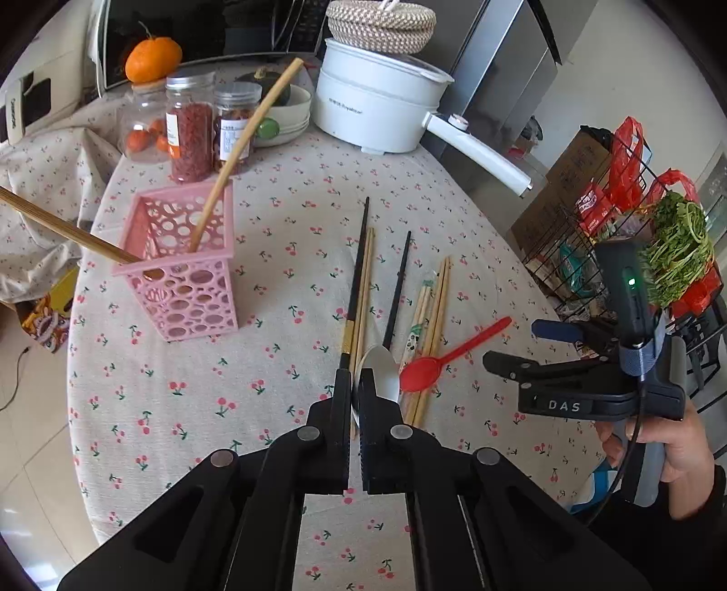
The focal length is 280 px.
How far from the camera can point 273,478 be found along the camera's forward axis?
59mm

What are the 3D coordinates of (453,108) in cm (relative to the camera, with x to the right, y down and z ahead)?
(22.4, -45.0, 48.8)

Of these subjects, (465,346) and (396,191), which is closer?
(465,346)

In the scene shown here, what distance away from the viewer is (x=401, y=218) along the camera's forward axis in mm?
362

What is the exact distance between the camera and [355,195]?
1.177ft

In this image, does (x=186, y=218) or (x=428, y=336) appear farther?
(x=428, y=336)

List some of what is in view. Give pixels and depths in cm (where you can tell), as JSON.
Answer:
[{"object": "white spoon", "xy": [384, 371]}, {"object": "pink perforated plastic holder", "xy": [181, 268], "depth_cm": 13.8}]

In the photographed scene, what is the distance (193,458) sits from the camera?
0.156 m

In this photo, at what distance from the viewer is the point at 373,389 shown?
10.8 cm

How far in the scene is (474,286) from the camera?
330 millimetres

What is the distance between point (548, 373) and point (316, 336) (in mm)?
193

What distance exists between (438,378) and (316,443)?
197 millimetres

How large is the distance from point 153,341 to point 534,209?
4.257 feet

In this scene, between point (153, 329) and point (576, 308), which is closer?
point (153, 329)

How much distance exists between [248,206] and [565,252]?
1.754 feet

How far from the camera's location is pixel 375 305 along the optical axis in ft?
0.895

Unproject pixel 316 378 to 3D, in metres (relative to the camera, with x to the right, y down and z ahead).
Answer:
(-0.032, 0.058, 0.218)

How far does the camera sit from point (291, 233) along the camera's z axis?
293 millimetres
